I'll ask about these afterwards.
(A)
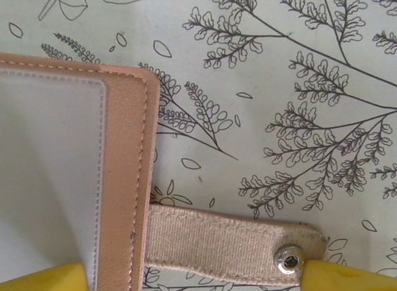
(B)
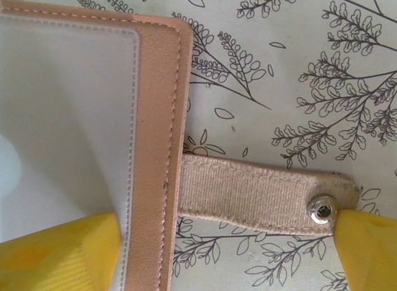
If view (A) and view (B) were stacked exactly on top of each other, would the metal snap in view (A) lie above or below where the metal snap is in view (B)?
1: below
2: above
1
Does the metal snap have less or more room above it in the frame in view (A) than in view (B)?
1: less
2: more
2
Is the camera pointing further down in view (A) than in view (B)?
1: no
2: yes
1
